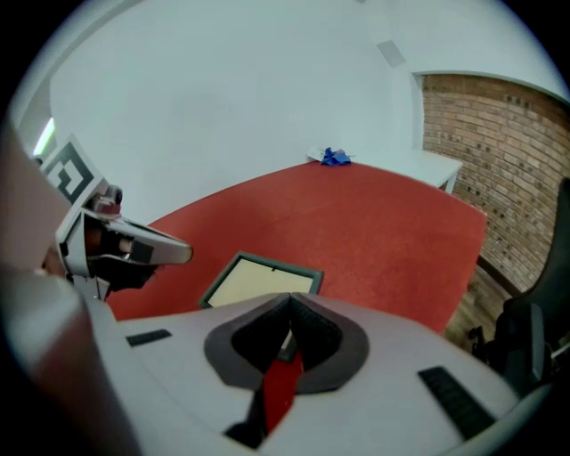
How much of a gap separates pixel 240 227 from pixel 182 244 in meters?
0.191

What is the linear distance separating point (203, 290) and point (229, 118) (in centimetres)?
69.7

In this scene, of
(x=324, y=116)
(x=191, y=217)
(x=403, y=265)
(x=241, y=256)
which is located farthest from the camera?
(x=324, y=116)

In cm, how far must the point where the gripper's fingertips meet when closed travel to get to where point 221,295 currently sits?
12.1

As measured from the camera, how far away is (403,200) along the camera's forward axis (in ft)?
0.896

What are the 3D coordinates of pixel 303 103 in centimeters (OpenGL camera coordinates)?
(7.9, 64.7, -56.4)

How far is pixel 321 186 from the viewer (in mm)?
421

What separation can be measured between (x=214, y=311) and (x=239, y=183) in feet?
2.275

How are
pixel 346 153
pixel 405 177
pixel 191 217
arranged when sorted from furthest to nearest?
pixel 346 153 → pixel 191 217 → pixel 405 177

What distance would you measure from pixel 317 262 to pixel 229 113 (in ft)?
2.366

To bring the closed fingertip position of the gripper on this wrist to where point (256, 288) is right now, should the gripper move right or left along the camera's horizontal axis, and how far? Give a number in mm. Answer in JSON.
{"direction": "left", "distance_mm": 37}

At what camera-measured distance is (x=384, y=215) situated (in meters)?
0.247

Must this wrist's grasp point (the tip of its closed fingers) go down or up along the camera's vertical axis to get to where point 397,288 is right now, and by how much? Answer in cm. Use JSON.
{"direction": "down", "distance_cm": 2.6}

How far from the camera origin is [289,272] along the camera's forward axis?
0.602ft

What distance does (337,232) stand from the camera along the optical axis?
0.242 meters

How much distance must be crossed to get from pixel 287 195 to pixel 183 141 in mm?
574

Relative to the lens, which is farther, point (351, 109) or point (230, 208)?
point (351, 109)

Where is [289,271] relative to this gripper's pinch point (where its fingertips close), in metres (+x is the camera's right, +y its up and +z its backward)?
(0.009, -0.011, -0.079)

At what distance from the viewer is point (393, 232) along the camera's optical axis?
209 millimetres

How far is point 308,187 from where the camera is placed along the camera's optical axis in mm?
435

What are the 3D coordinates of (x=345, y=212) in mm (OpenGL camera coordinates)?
(126, 31, -285)

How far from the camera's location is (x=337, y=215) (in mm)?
283

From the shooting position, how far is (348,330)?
0.052 meters

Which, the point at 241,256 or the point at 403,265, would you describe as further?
the point at 241,256

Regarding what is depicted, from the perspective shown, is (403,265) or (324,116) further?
(324,116)

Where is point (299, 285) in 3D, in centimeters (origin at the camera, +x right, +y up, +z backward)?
(1.5, -7.7, -16.5)

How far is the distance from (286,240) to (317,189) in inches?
9.16
